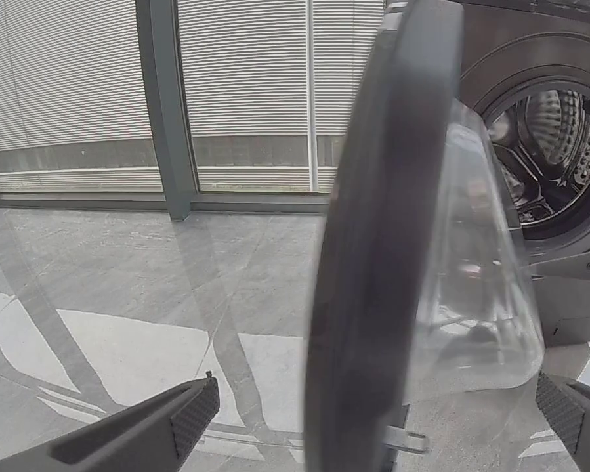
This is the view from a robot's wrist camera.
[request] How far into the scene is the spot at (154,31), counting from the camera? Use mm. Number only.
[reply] 1057
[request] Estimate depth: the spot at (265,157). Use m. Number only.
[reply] 1.374
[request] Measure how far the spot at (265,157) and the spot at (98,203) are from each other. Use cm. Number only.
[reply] 85.4
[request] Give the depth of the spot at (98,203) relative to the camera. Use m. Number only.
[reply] 1.559
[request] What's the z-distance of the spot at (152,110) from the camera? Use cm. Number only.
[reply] 119.7
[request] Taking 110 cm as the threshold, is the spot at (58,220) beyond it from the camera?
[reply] Yes.
